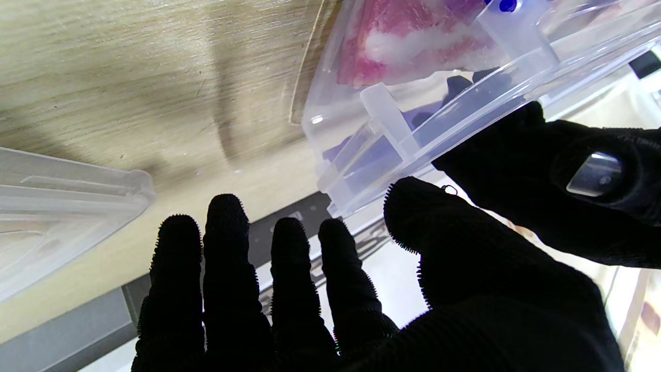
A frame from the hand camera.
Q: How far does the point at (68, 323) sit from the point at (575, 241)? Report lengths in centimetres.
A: I'd say 52.7 centimetres.
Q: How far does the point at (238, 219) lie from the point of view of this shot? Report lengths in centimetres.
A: About 12.8 centimetres.
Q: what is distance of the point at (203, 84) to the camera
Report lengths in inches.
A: The point at (203, 84) sits about 4.4 inches away.
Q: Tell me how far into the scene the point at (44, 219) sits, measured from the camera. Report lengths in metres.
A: It's 0.116 metres away.
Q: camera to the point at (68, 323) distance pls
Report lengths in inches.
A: Looks like 14.2 inches.
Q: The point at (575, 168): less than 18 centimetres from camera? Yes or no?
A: yes
